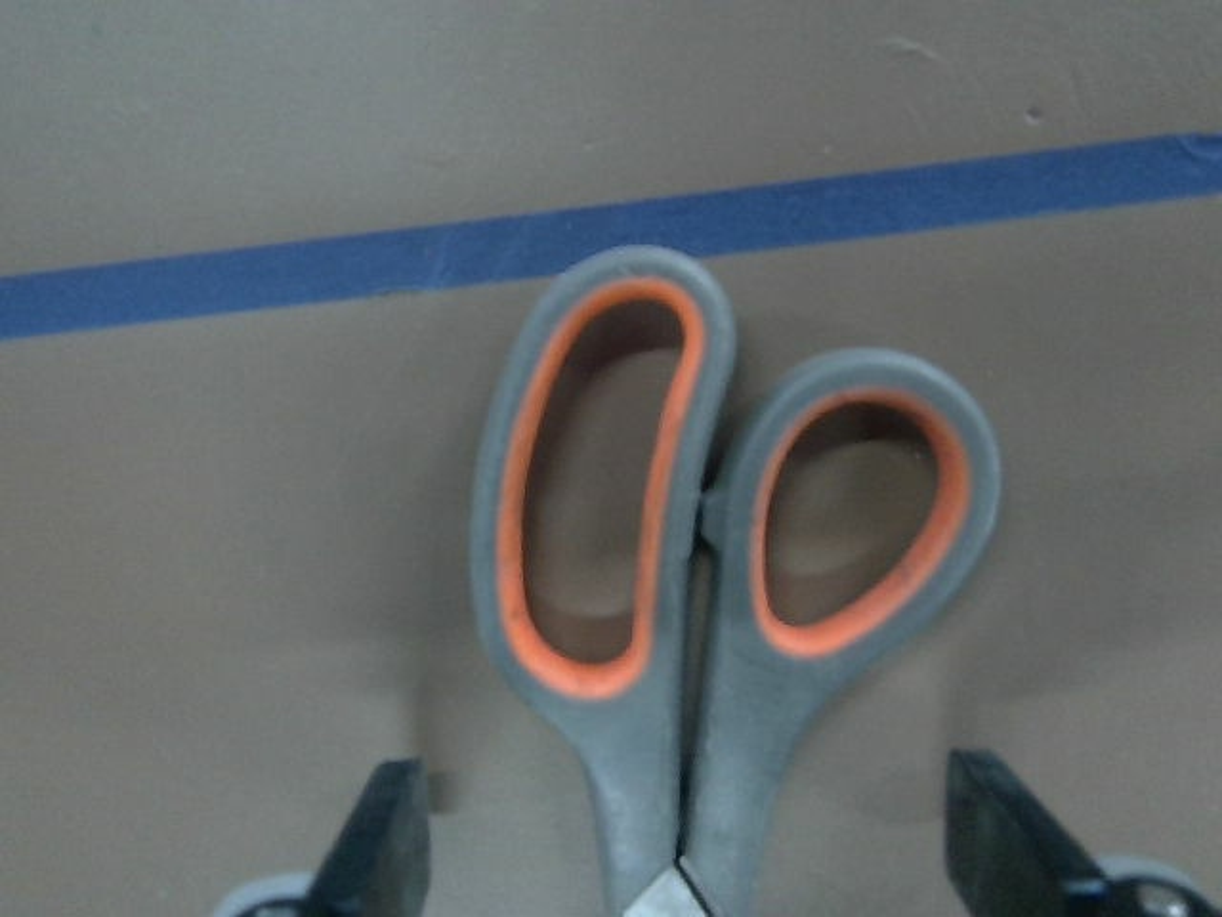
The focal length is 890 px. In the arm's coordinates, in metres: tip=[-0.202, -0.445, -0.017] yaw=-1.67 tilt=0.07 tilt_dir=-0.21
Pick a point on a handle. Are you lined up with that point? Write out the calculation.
Handle: pixel (613, 707)
Where the gripper would land: (681, 781)
Offset right in the picture ≈ -0.011 m
Offset up in the picture ≈ 0.020 m
Picture right, in the arm's axes = (cos(yaw), sin(yaw)) = (cos(-1.67), sin(-1.67)) = (-0.099, -0.995)
Picture up, in the arm's axes = (-sin(yaw), cos(yaw)) = (0.995, -0.099)
Move = offset right × picture right + offset up × picture up = -0.011 × (-0.099, -0.995) + 0.020 × (0.995, -0.099) = (0.021, 0.009) m
New position = tip + move = (-0.202, -0.445) + (0.021, 0.009) = (-0.181, -0.436) m
Distance to move = √(0.021² + 0.009²) = 0.023 m
Lined up (within 0.02 m)? 0.023 ≥ 0.02, so no
